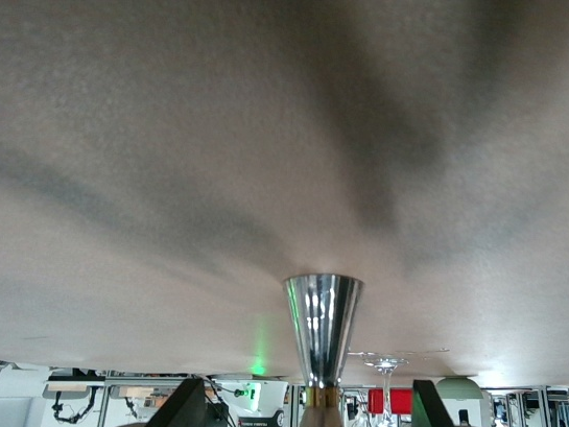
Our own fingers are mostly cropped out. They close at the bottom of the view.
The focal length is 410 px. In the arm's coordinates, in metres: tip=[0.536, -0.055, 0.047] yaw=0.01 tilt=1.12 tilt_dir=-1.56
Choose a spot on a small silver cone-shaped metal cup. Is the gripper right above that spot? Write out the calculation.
Small silver cone-shaped metal cup: pixel (322, 300)
Spot straight below the gripper: (307, 407)
Gap right in the image ≈ 0.006 m
Gap up in the image ≈ -0.002 m
Image right, in the arm's axes = (cos(yaw), sin(yaw)) = (cos(0.01), sin(0.01)) = (1.000, 0.010)
Image up, in the arm's axes = (-sin(yaw), cos(yaw)) = (-0.010, 1.000)
Move = gap right · image right + gap up · image up = 0.006 · (1.000, 0.010) + (-0.002) · (-0.010, 1.000) = (0.006, -0.002) m
Target = tip + move = (0.536, -0.055) + (0.006, -0.002) = (0.542, -0.057) m
Distance to move = √(0.006² + (-0.002)²) = 0.006 m
Lined up (within 0.02 m)? 0.006 < 0.02, so yes
